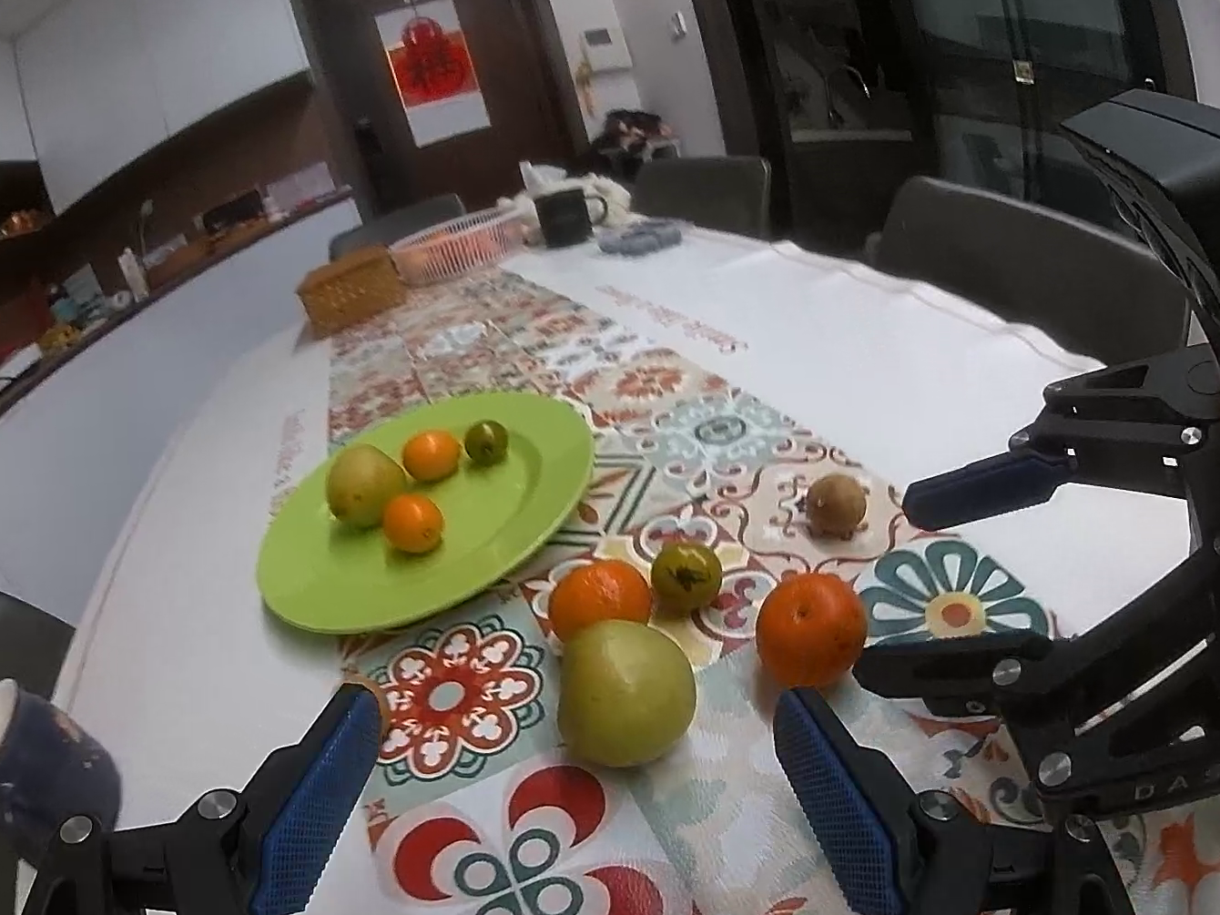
### In a mirrored copy of this image, which would be further right, the orange at column 813, row 618 or the big yellow-green fruit at column 626, row 692?
The big yellow-green fruit

### From the camera's viewpoint, should the big yellow-green fruit at column 626, row 692 be moved right or left to close the sideways gap to the orange at column 813, row 618?
Right

### If a grasp were aimed at the exact centre of this view, on which side of the green plate at column 322, row 576 would the gripper close, right or left?
Right

